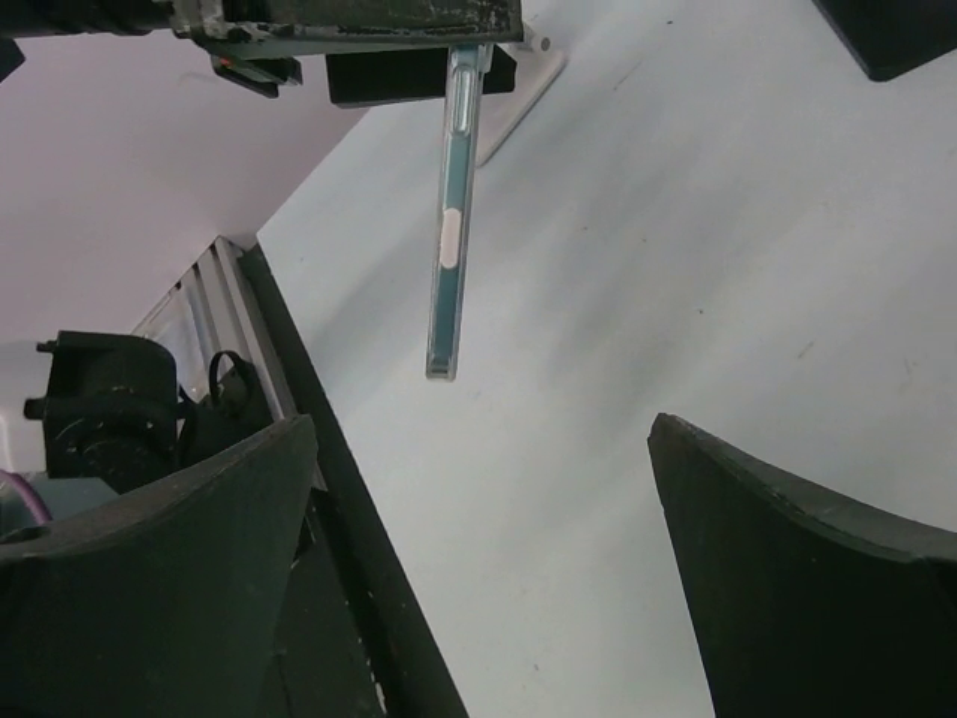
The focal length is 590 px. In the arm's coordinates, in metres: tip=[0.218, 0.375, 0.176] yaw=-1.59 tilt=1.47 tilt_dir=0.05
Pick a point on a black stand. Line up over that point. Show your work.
Black stand: pixel (894, 36)
Spot straight below the gripper: (673, 559)
Error right in the picture ≈ 0.163 m
Error up in the picture ≈ 0.237 m
Picture right, in the arm's axes = (cos(yaw), sin(yaw)) = (cos(-1.59), sin(-1.59)) = (-0.019, -1.000)
Picture up, in the arm's axes = (-sin(yaw), cos(yaw)) = (1.000, -0.019)
Move = error right · picture right + error up · picture up = 0.163 · (-0.019, -1.000) + 0.237 · (1.000, -0.019) = (0.234, -0.168) m
Target = tip + move = (0.218, 0.375) + (0.234, -0.168) = (0.452, 0.207) m
Distance to move = √(0.234² + (-0.168)²) = 0.288 m
Already lined up (within 0.02 m)? 0.288 ≥ 0.02, so no
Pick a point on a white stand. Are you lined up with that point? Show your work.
White stand: pixel (536, 56)
Spot straight below the gripper: (673, 559)
Error right in the picture ≈ -0.034 m
Error up in the picture ≈ 0.391 m
Picture right, in the arm's axes = (cos(yaw), sin(yaw)) = (cos(-1.59), sin(-1.59)) = (-0.019, -1.000)
Picture up, in the arm's axes = (-sin(yaw), cos(yaw)) = (1.000, -0.019)
Move = error right · picture right + error up · picture up = -0.034 · (-0.019, -1.000) + 0.391 · (1.000, -0.019) = (0.392, 0.027) m
Target = tip + move = (0.218, 0.375) + (0.392, 0.027) = (0.610, 0.402) m
Distance to move = √(0.392² + 0.027²) = 0.393 m
Lined up (within 0.02 m)? 0.393 ≥ 0.02, so no
